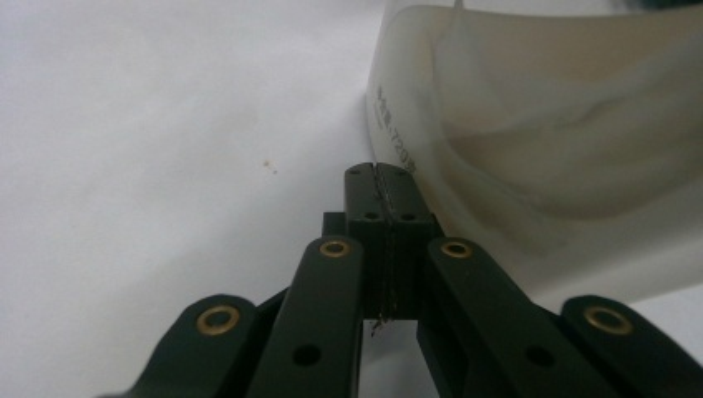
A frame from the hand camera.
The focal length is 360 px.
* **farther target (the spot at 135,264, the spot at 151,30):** the spot at 151,30
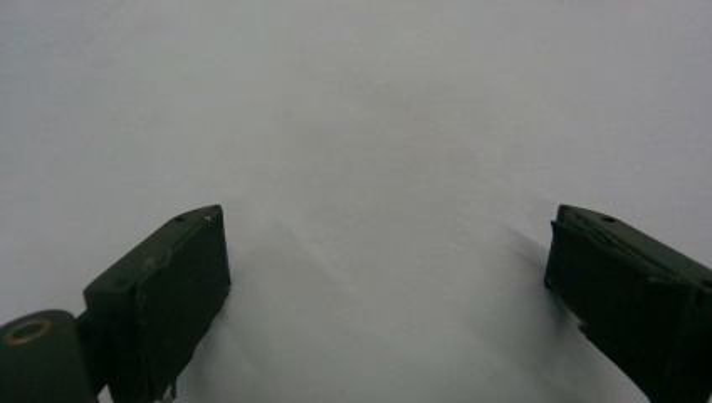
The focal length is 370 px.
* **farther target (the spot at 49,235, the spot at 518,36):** the spot at 518,36
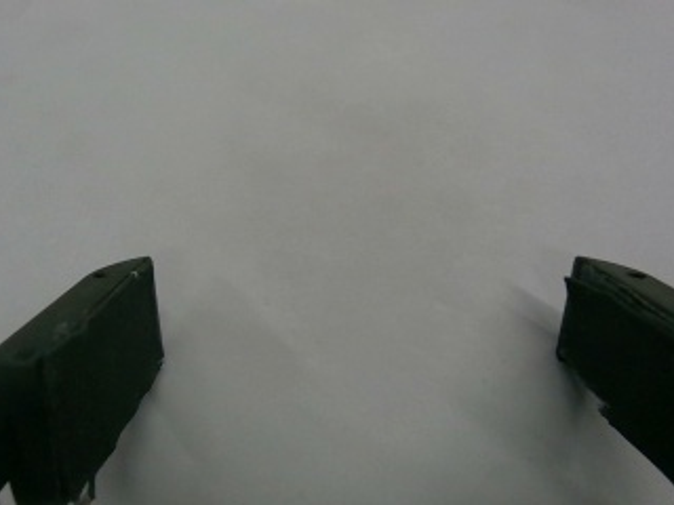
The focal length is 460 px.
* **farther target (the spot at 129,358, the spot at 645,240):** the spot at 645,240
